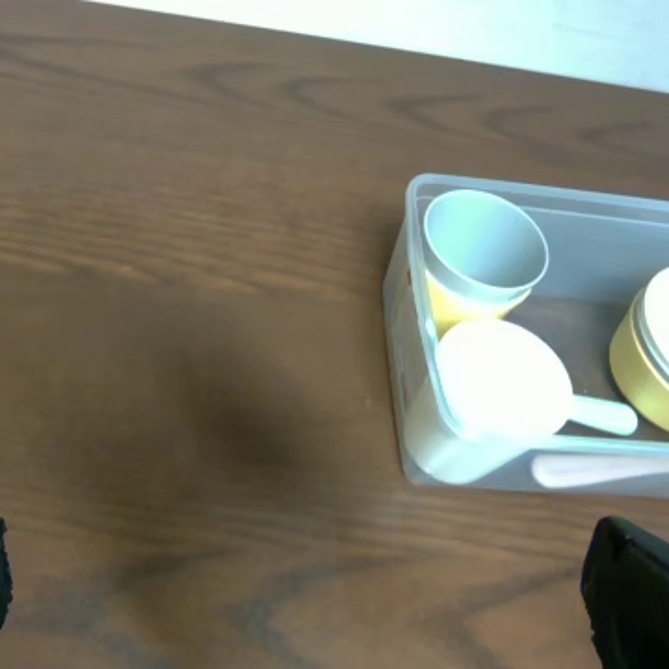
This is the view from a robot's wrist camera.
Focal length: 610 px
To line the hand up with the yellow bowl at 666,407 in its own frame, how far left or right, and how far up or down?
Right by 24.6 centimeters, down by 14.1 centimeters

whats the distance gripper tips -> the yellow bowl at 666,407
About 38.4 centimeters

